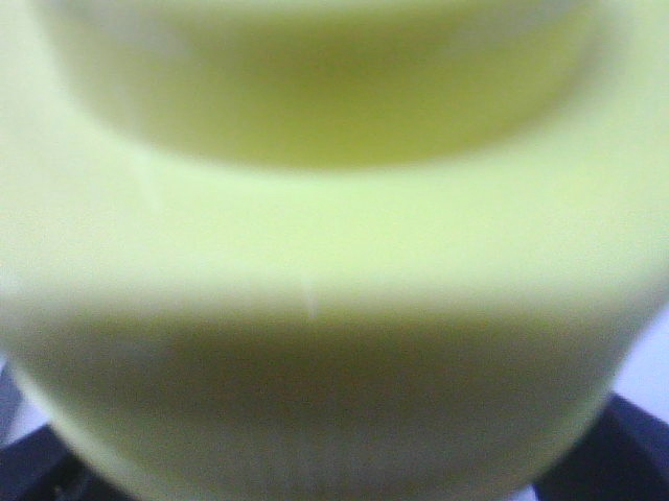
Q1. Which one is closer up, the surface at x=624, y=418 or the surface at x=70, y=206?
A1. The surface at x=624, y=418

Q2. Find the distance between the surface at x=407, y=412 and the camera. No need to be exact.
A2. Approximately 157mm

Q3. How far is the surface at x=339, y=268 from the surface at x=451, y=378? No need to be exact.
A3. Approximately 79mm

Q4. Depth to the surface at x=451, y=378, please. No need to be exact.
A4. Approximately 176mm

